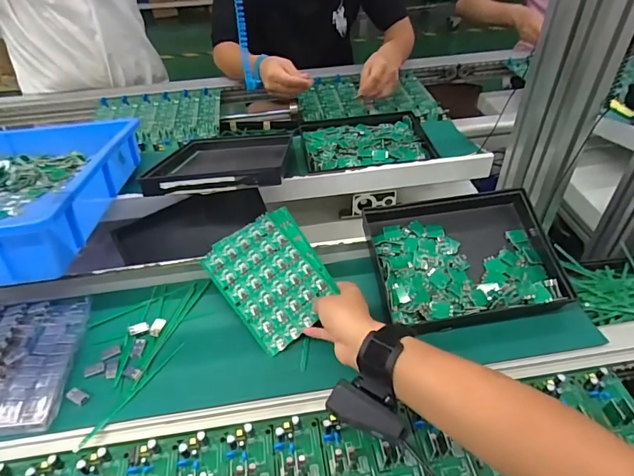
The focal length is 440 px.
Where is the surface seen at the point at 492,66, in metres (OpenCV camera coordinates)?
(0.470, -0.461, 1.176)

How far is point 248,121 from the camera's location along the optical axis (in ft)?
3.709

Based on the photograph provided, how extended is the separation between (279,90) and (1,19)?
0.682m

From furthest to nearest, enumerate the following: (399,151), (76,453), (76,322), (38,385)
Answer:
(399,151) > (76,322) > (38,385) > (76,453)

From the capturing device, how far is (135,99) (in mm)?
1056

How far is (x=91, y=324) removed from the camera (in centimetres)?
54.4

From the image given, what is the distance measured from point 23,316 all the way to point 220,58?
31.21 inches

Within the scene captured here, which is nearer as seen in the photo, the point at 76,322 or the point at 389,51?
the point at 76,322

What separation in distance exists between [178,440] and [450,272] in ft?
1.207

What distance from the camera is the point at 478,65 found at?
3.800 ft

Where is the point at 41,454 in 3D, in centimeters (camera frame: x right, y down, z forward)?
(-27.6, 21.6, 43.8)

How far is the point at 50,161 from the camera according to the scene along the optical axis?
78.3 centimetres

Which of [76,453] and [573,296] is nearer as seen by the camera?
[76,453]

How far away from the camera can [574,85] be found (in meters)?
0.524

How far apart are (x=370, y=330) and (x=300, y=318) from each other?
0.479 ft

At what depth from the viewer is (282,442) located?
444mm

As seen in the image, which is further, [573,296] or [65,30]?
[65,30]

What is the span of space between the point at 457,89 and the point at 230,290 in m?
1.510

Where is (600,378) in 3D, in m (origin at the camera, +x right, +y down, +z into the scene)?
(0.308, 0.153, 0.477)

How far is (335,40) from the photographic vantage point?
1.289 m

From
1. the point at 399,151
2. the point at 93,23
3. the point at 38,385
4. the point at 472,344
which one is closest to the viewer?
the point at 38,385

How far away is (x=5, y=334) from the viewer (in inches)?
20.26

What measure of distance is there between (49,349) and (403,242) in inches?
17.73
